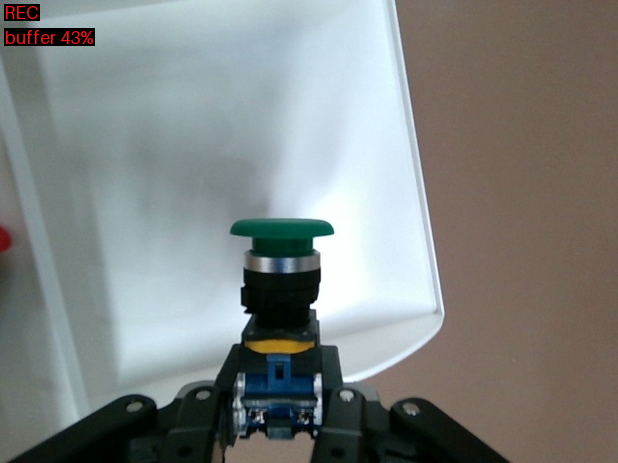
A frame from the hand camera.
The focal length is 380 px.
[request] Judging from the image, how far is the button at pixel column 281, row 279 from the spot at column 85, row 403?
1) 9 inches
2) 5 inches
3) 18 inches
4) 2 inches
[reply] 1
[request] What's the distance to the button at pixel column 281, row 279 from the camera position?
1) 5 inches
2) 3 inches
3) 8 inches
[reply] 1
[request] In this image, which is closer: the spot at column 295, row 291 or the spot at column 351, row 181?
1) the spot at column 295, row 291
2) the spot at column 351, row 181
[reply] 1
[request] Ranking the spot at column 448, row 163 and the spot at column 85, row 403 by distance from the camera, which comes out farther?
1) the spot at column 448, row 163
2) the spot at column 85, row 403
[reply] 1
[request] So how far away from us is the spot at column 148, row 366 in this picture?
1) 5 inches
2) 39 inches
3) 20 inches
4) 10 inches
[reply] 4
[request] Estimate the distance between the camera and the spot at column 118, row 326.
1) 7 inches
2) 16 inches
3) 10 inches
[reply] 3
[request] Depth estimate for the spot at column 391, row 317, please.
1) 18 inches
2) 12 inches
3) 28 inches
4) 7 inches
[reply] 2
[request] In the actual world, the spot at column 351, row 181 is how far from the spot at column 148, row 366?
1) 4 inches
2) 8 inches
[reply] 2
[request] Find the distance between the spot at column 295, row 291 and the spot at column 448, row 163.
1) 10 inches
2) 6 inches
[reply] 1
